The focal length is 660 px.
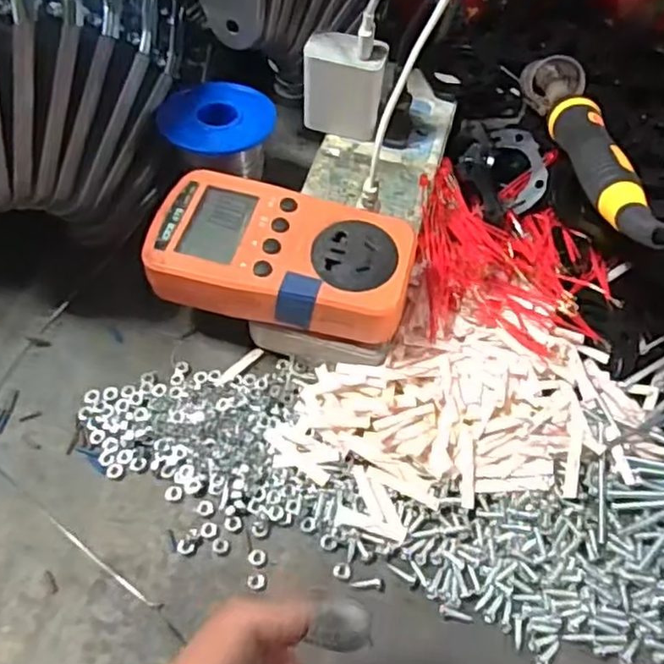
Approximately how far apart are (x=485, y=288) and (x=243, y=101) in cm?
18.0

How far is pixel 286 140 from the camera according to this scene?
459 millimetres

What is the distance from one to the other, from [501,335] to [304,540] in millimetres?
140

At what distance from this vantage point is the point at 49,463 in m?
0.341

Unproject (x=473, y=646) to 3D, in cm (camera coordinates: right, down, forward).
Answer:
(6.2, 13.4, 30.1)

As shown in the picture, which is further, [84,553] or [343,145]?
[343,145]

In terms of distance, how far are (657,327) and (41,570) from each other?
336 mm

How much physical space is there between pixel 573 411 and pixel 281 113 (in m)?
0.288

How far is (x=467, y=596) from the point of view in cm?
30.8

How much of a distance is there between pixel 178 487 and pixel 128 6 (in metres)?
0.249

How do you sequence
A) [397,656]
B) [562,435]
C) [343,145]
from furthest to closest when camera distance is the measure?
[343,145] > [562,435] > [397,656]

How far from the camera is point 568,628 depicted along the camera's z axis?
0.302 meters

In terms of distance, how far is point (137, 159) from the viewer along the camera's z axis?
1.248 feet

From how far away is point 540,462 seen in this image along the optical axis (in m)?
0.328

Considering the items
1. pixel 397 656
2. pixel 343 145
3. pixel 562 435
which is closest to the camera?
pixel 397 656

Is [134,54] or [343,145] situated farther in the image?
[343,145]

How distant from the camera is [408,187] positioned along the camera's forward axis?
393mm

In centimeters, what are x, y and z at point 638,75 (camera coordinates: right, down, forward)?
(20.9, -17.5, 42.1)

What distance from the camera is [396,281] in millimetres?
316

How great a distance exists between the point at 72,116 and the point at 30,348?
0.127m

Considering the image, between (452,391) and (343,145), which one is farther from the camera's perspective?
(343,145)

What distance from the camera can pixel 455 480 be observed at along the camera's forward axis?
12.84 inches

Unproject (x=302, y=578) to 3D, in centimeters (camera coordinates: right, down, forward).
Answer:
(-1.2, 10.9, 31.5)
